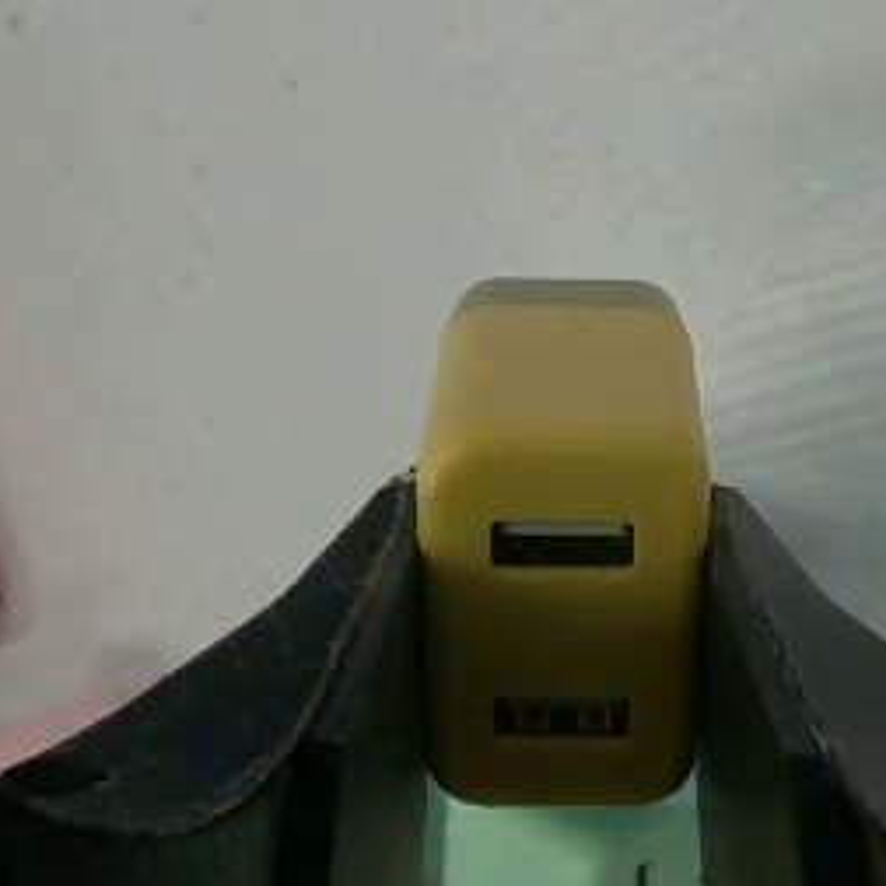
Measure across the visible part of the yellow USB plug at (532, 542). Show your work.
Real size ≈ 2.5 cm
Opposite edges: (421, 542), (705, 542)
Apparent size = 705 - 421 = 284 px
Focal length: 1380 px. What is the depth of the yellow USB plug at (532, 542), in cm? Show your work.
Depth = focal length * real size / apparent size = 1380 * 2.5 / 284 = 12.1 cm
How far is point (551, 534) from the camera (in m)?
0.119
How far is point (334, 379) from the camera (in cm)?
30.1
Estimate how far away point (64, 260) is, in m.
0.380
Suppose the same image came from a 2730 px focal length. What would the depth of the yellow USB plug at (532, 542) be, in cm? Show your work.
Depth = focal length * real size / apparent size = 2730 * 2.5 / 284 = 24.0 cm
